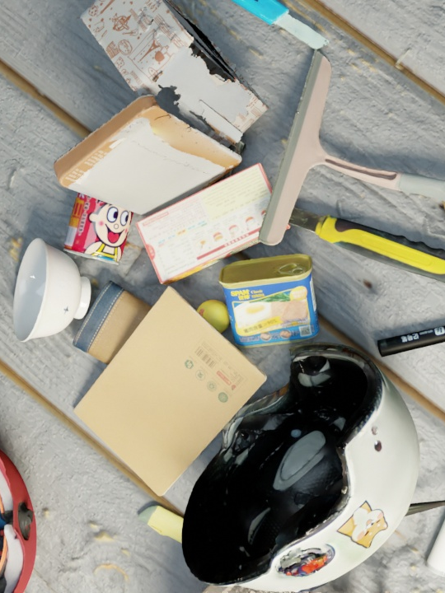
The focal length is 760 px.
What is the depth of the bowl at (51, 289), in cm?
86.3
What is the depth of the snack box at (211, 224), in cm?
83.8
